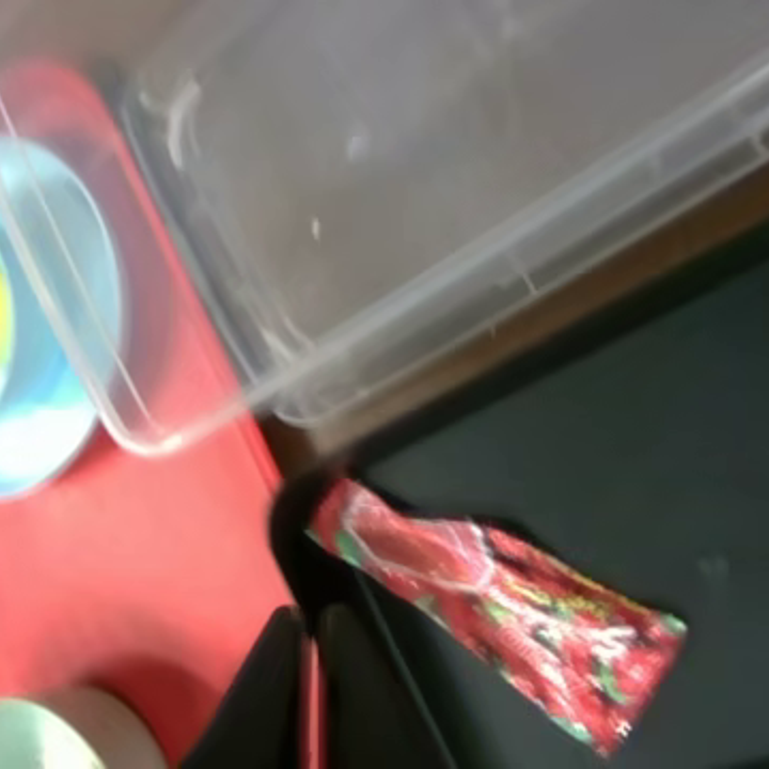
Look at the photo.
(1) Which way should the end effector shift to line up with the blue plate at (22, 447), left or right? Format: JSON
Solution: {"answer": "left"}
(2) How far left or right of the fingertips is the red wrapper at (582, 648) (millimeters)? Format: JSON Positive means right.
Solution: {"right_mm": 99}
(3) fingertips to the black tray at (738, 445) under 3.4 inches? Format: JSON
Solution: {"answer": false}
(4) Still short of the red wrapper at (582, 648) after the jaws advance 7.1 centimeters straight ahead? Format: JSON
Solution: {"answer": true}
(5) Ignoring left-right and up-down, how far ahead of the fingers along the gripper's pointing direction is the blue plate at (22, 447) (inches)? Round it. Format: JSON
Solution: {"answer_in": 10}
